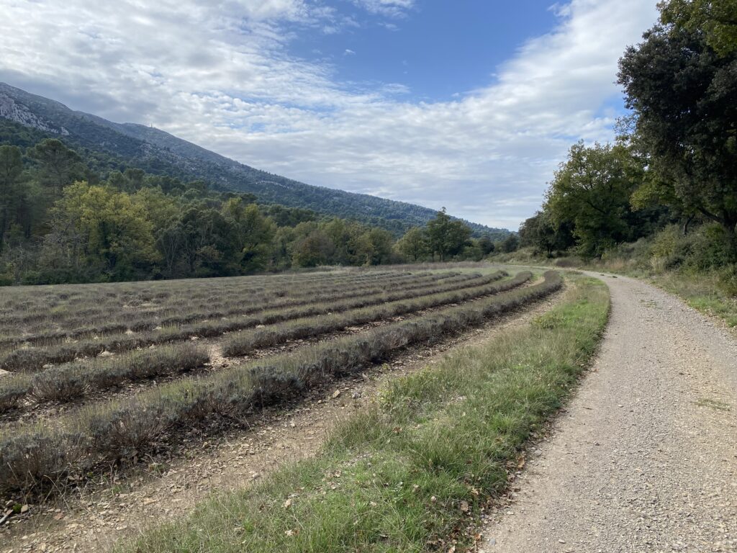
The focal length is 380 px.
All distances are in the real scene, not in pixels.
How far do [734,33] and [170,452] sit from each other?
17.4 m

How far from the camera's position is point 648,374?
7582mm

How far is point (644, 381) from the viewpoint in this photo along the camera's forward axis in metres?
7.15

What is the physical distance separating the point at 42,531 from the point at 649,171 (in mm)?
35094

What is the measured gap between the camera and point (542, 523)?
11.3ft

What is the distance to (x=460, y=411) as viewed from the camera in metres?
5.75

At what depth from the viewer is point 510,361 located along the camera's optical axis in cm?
832

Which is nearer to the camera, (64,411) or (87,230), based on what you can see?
(64,411)

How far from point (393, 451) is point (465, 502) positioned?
114 cm

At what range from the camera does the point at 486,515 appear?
364cm

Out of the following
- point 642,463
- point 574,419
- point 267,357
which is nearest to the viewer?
point 642,463

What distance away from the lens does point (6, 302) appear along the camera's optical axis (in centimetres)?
2127

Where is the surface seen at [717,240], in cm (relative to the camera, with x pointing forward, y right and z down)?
(2144, 1965, -201)

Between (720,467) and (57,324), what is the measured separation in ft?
62.1

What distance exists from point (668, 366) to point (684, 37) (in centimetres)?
1549

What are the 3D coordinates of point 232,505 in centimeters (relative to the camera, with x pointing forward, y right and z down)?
(389, -139, 234)

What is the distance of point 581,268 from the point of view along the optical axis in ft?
156

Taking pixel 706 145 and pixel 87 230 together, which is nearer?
pixel 706 145

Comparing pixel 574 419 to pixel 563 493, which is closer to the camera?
pixel 563 493

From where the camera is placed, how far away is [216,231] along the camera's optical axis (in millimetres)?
68688

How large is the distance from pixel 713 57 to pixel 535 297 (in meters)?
13.0

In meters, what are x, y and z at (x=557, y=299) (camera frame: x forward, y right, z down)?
(22.66, 11.25, 1.35)

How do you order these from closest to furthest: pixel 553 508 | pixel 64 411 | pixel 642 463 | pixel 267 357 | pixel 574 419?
pixel 553 508
pixel 642 463
pixel 574 419
pixel 64 411
pixel 267 357
